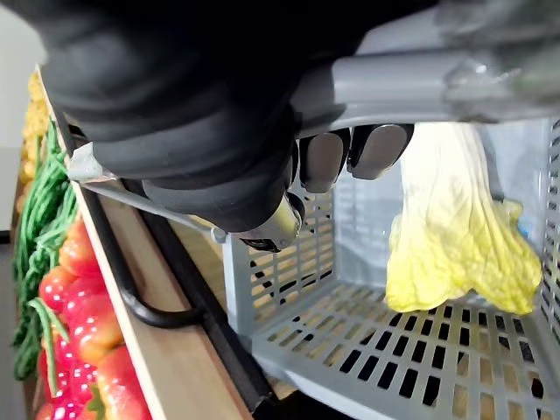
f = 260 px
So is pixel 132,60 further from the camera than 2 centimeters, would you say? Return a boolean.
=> True
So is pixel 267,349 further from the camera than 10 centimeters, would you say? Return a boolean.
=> True
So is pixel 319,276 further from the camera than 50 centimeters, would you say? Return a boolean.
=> False
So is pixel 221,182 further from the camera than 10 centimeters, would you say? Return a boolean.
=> False
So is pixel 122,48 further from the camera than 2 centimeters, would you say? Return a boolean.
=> True
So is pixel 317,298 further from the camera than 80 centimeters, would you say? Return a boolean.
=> False
